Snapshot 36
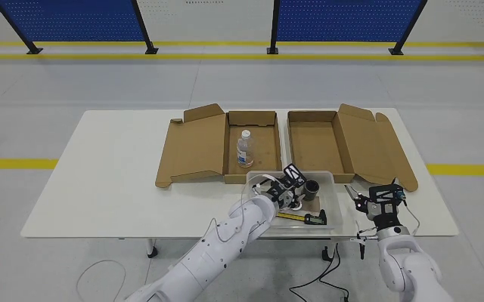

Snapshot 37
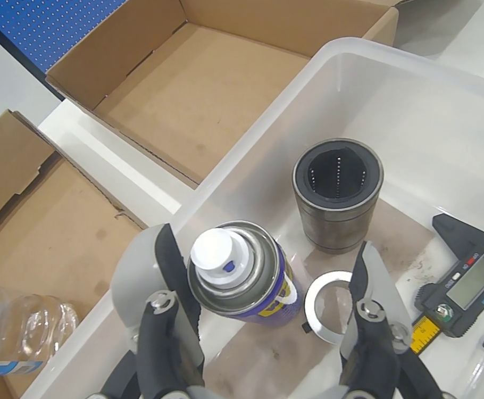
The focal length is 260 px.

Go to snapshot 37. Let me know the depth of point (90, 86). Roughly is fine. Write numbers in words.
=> Three hundred sixty-seven millimetres
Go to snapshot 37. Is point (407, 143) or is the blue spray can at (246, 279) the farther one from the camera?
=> Point (407, 143)
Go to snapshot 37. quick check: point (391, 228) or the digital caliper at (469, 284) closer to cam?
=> The digital caliper at (469, 284)
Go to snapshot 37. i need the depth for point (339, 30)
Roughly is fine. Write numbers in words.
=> Two hundred fifty-nine millimetres
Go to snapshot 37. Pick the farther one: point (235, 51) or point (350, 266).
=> Point (235, 51)
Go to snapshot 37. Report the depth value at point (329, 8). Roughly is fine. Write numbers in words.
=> Two hundred fifty-three millimetres
